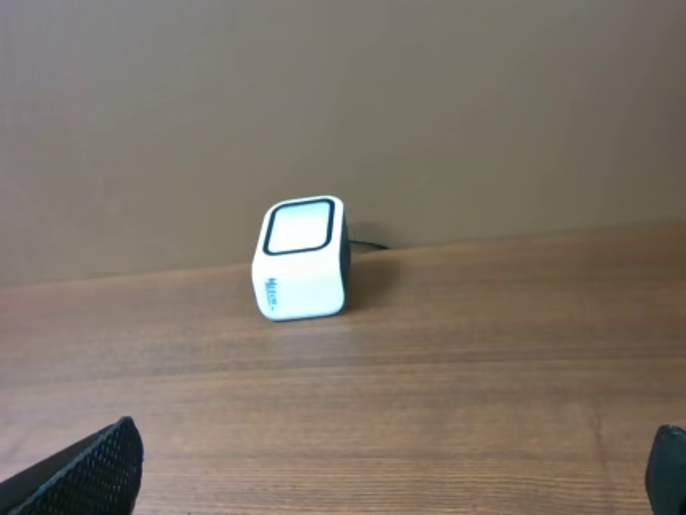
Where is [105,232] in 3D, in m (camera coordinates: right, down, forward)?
(-0.308, -0.033, 0.719)

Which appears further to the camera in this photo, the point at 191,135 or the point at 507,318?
the point at 191,135

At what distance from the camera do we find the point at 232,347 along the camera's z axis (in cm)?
50.7

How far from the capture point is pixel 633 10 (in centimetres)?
47.3

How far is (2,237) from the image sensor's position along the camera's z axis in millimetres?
760

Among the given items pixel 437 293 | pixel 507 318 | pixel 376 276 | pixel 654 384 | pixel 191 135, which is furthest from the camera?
pixel 191 135

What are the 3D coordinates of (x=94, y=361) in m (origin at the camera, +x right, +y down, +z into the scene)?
(-0.241, 0.102, 0.537)

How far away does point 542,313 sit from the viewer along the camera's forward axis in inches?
17.58

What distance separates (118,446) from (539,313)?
414 mm

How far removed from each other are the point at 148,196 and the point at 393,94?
33.5 centimetres

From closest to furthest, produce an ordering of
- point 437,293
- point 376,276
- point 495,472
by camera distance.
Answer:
point 495,472
point 437,293
point 376,276

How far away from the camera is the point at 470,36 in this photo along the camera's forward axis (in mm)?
517

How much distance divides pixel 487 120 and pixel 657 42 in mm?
178

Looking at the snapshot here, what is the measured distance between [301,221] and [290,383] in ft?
0.60

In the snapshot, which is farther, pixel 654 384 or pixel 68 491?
pixel 654 384

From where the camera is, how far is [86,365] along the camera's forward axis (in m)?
0.54

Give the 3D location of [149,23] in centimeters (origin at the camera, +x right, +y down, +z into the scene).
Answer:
(-20.6, -25.1, 58.3)

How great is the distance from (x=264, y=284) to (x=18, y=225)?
42.6 centimetres

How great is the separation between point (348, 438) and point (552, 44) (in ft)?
1.37

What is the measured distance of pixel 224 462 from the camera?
37.1 cm

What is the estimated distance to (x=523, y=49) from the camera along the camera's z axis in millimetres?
512

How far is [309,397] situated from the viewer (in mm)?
414

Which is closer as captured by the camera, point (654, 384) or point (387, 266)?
point (654, 384)
